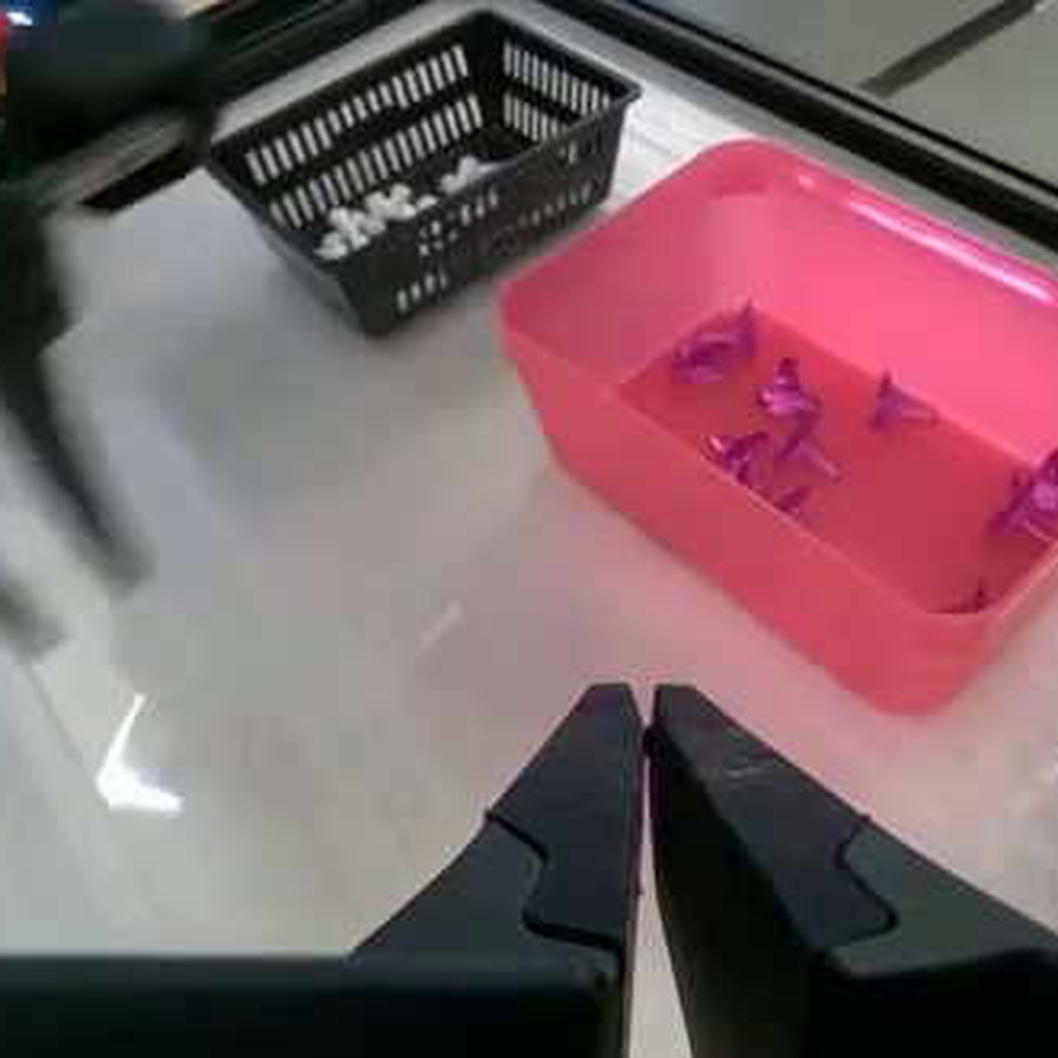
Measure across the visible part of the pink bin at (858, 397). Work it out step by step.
True size ≈ 13.7 cm
Edge pixels: (689, 565), (949, 224)
Size in pixels = sqrt((949 - 689)^2 + (565 - 224)^2) = 429 px
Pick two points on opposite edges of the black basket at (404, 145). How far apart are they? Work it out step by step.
True size ≈ 15.8 cm
Edge pixels: (278, 252), (598, 65)
Size in pixels = sqrt((598 - 278)^2 + (252 - 65)^2) = 371 px
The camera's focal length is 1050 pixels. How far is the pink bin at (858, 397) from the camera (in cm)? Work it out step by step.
Depth = focal length * true size / size in pixels = 1050 * 13.7 / 429 = 33.5 cm
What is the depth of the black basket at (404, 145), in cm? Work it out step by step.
Depth = focal length * true size / size in pixels = 1050 * 15.8 / 371 = 44.7 cm
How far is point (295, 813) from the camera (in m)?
0.308
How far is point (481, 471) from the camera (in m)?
0.379
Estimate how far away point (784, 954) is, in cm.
6.5
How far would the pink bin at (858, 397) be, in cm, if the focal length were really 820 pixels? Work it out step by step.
Depth = focal length * true size / size in pixels = 820 * 13.7 / 429 = 26.2 cm
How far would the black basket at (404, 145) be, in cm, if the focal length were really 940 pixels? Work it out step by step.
Depth = focal length * true size / size in pixels = 940 * 15.8 / 371 = 40.0 cm
